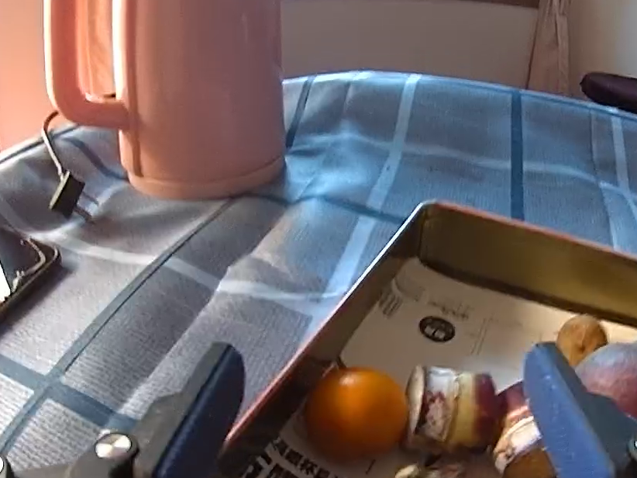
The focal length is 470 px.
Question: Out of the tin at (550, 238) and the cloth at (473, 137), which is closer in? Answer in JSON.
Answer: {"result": "tin"}

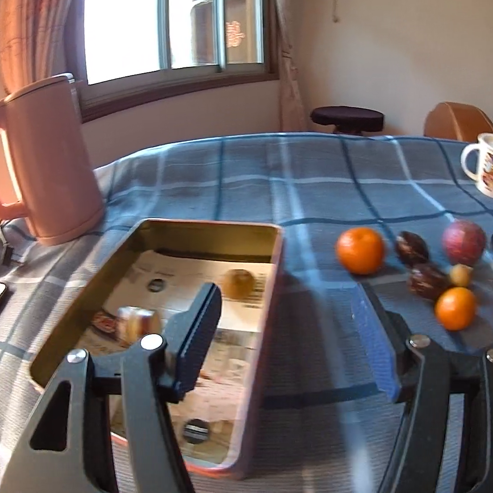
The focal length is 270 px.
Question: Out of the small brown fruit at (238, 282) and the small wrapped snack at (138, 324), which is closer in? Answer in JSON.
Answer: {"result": "small wrapped snack"}

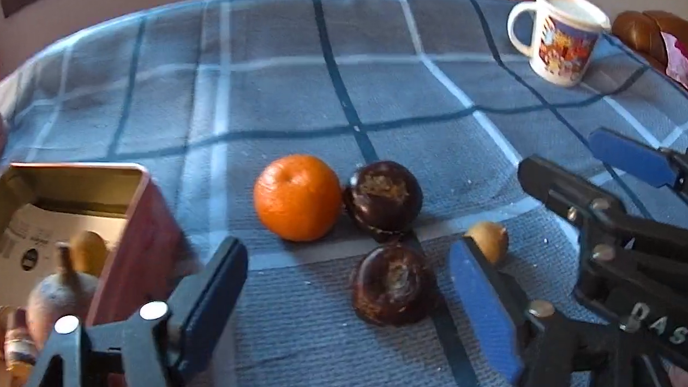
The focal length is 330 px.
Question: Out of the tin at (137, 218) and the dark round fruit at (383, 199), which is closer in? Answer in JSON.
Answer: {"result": "tin"}

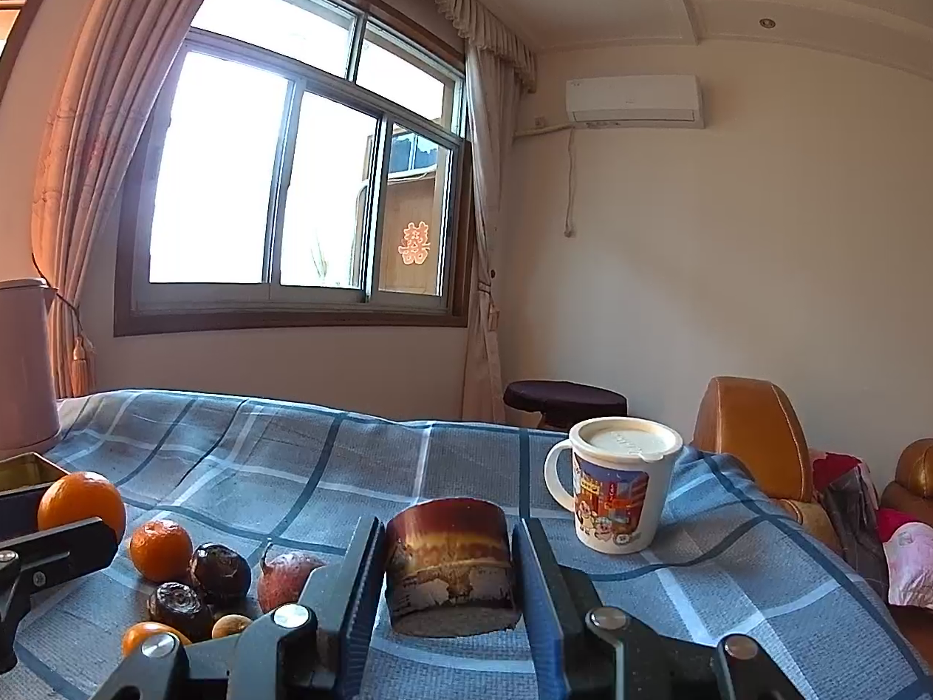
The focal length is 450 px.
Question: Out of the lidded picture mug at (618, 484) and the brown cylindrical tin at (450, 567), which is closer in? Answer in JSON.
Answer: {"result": "brown cylindrical tin"}

